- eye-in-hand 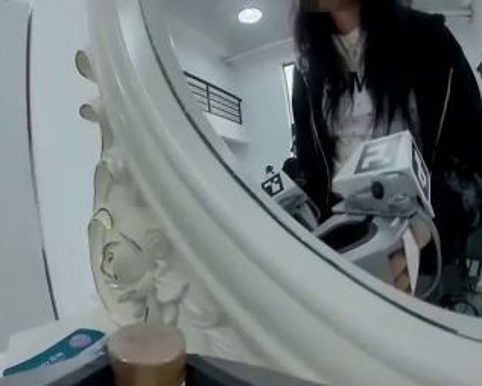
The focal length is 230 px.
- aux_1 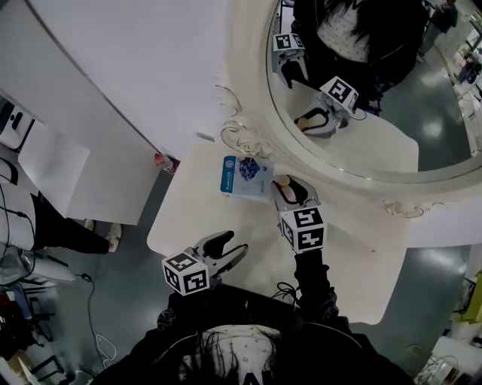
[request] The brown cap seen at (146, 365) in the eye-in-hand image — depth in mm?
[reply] The brown cap seen at (146, 365) in the eye-in-hand image lies at roughly 71 millimetres from the camera.
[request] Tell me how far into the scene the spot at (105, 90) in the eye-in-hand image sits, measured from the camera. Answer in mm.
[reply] In camera coordinates, the spot at (105, 90) in the eye-in-hand image has a depth of 170 millimetres.
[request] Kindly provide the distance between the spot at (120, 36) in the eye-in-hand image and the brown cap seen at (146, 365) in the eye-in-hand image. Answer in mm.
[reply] The brown cap seen at (146, 365) in the eye-in-hand image lies at a distance from the spot at (120, 36) in the eye-in-hand image of about 234 millimetres.
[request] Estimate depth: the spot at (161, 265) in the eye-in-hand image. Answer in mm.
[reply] The camera sees the spot at (161, 265) in the eye-in-hand image at a depth of 159 millimetres.
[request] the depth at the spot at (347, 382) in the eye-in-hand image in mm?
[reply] Along the camera's viewing axis, the spot at (347, 382) in the eye-in-hand image is 85 millimetres out.
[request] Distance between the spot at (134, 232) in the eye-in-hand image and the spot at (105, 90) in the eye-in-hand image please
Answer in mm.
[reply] The segment joining the spot at (134, 232) in the eye-in-hand image and the spot at (105, 90) in the eye-in-hand image has a length of 125 millimetres.
